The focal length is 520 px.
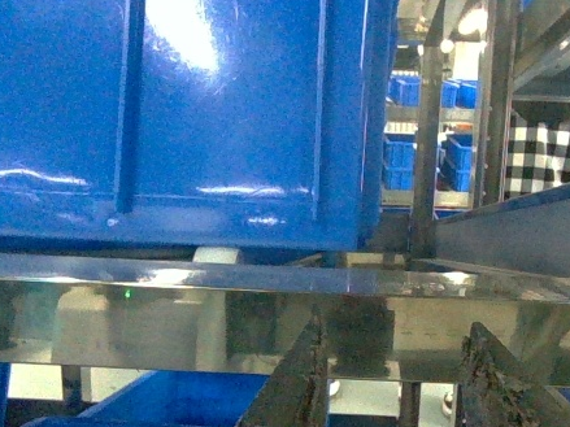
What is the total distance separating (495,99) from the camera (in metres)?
0.787

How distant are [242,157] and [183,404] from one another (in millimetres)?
879

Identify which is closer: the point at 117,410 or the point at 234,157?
the point at 234,157

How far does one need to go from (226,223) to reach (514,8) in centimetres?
70.4

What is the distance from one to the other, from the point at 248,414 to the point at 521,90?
2.820 ft

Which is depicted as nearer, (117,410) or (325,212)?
(325,212)

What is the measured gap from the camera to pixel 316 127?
262 mm

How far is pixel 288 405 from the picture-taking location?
75 millimetres

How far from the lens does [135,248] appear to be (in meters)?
0.286

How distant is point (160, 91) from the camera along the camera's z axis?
27.4cm

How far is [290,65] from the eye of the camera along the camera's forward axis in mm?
266

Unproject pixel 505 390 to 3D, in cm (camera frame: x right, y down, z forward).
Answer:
(3.3, 2.7, 7.5)

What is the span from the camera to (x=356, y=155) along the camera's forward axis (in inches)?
10.44

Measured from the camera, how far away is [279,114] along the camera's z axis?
0.878 feet

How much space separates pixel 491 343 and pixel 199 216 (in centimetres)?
17.3

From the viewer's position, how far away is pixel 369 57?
266mm

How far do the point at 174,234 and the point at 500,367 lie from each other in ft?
0.688

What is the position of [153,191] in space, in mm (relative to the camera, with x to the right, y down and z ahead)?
(-66, -11, 276)

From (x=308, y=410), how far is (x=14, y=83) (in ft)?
0.879

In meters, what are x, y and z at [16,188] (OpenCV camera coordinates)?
(-0.136, -0.012, 0.283)
